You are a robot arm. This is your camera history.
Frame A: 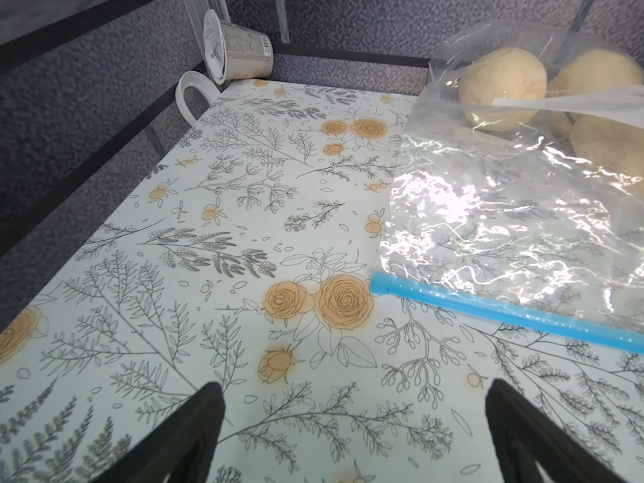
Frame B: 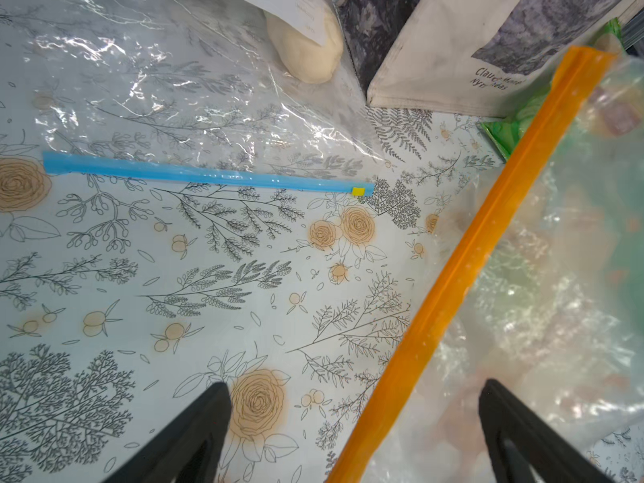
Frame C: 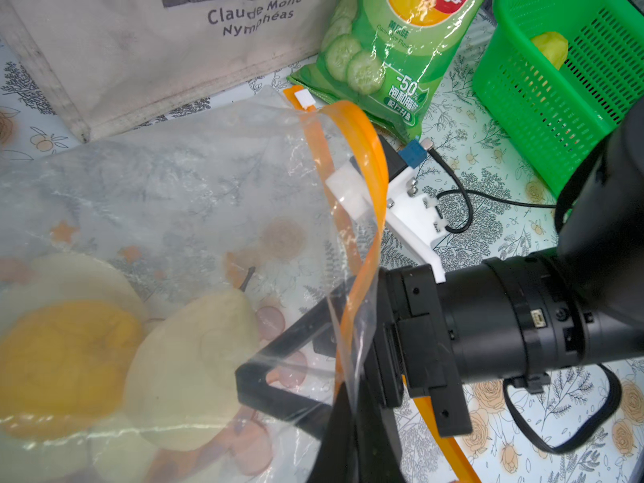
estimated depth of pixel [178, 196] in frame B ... 240 mm
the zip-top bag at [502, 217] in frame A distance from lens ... 171 mm
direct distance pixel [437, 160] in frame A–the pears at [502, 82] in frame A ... 137 mm
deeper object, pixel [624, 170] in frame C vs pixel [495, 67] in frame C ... pixel [495, 67] in frame C
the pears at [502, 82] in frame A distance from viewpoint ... 240 mm
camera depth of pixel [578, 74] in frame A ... 235 mm
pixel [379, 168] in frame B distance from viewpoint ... 318 mm
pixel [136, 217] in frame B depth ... 226 mm
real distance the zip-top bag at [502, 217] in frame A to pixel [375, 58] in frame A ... 294 mm
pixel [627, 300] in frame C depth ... 81 mm
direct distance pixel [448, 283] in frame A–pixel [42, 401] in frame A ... 246 mm
